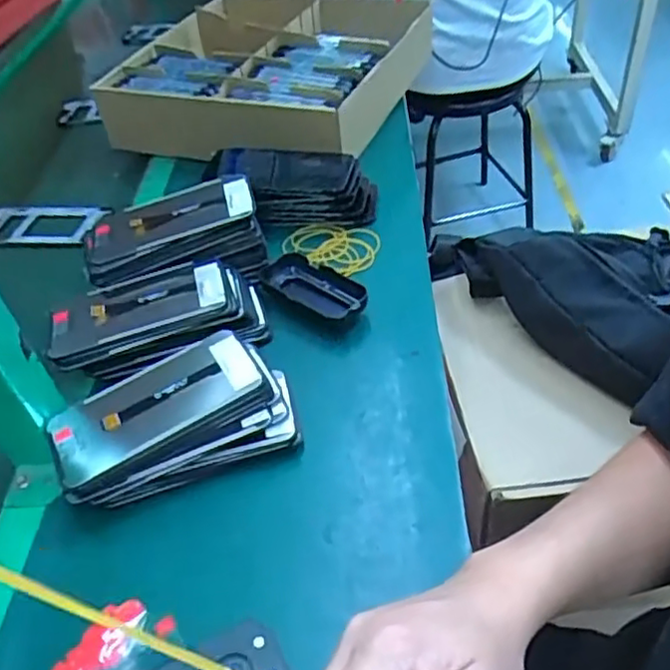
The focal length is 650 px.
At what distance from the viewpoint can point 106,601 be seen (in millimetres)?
430

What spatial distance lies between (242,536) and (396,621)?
177 mm

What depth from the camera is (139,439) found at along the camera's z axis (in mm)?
468

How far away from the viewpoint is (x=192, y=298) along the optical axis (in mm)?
575

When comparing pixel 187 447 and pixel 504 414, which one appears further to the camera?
pixel 504 414

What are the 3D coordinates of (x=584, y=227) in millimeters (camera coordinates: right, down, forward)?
(833, -357, 2176)

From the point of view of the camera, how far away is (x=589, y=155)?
225.2 centimetres

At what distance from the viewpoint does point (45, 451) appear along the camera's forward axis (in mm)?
505

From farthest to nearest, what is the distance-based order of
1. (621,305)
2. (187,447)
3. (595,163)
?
(595,163) > (621,305) > (187,447)

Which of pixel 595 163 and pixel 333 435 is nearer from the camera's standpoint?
pixel 333 435

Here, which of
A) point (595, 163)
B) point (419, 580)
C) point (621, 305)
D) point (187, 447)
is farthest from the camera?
point (595, 163)

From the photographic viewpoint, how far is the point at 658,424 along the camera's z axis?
0.435 meters

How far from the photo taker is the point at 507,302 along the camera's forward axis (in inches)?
26.26

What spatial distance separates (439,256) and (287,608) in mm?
417

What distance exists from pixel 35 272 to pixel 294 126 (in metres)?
0.336

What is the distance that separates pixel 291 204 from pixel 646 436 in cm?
42.3

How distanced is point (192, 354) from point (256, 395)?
6.7cm

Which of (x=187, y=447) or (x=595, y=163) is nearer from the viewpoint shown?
(x=187, y=447)

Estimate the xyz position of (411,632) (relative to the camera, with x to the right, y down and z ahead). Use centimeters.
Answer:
(3.4, 13.4, 29.4)

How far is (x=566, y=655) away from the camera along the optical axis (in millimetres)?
432

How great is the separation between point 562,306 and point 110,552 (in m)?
0.406

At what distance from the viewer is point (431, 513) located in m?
0.456

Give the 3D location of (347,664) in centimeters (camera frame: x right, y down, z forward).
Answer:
(0.6, 14.8, 29.4)
